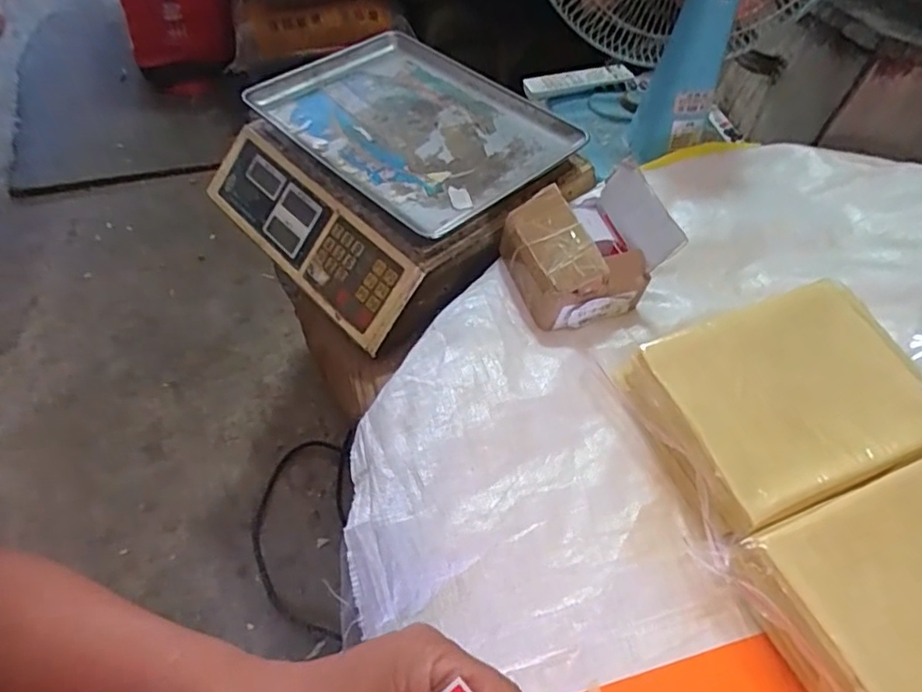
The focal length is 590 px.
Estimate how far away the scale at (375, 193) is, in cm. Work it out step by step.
Endpoints: (346, 334), (566, 120)
Real size ≈ 33.7 cm
Size in pixels = √((566 - 346)² + (334 - 120)²) = 307 px
Depth = focal length · real size / size in pixels = 590 · 33.7 / 307 = 64.8 cm
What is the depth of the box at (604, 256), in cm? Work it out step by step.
Endpoints: (515, 285), (666, 209)
Real size ≈ 15.0 cm
Size in pixels = √((666 - 515)² + (285 - 209)²) = 169 px
Depth = focal length · real size / size in pixels = 590 · 15.0 / 169 = 52.4 cm
